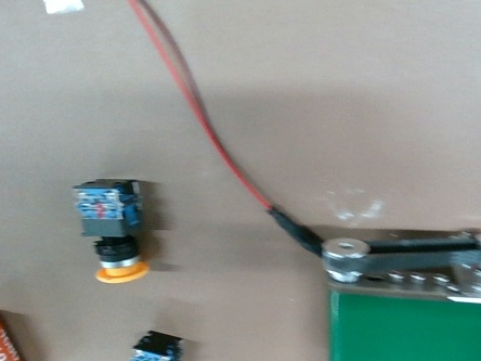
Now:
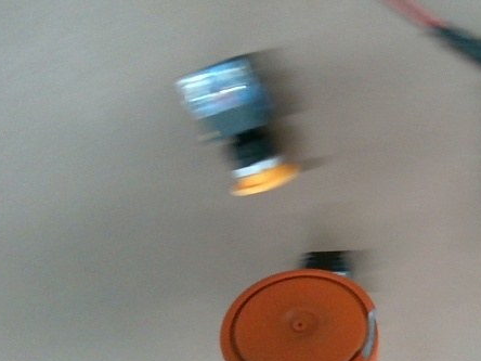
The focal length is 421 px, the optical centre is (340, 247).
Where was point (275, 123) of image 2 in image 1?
[145, 232]
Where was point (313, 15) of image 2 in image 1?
[189, 172]
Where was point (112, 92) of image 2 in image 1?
[22, 169]
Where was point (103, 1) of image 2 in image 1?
[35, 110]
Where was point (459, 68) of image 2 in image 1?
[286, 239]
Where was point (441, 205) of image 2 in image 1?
[261, 327]
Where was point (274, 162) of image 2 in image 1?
[136, 262]
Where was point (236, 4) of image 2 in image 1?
[135, 146]
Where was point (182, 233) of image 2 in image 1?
[51, 285]
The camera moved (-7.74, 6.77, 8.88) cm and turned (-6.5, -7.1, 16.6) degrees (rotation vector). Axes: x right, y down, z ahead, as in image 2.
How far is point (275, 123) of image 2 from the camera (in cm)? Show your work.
Match in image 1: (145, 232)
Lens distortion: small
Corrected for the turn = (145, 232) rotated by (6.5, 7.1, -16.6) degrees = (201, 233)
Shift in y = 233 - 123 = 110 px
Pixels from centre = 233 - 247 = -14 px
Depth = (focal length * move down - pixels from centre * move ahead) / shift = (421 * 6.77 - (-14) * 8.88) / 110 = (2850.17 - (-124.32)) / 110 = 2974.49 / 110 = 27.0 cm
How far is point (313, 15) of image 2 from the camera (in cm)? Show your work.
Match in image 1: (189, 172)
Lens distortion: small
Corrected for the turn = (189, 172) rotated by (6.5, 7.1, -16.6) degrees = (221, 165)
Shift in y = 165 - 15 = 150 px
Pixels from centre = 165 - 247 = -82 px
Depth = (focal length * move down - pixels from centre * move ahead) / shift = (421 * 6.77 - (-82) * 8.88) / 150 = (2850.17 - (-728.16)) / 150 = 3578.33 / 150 = 23.9 cm
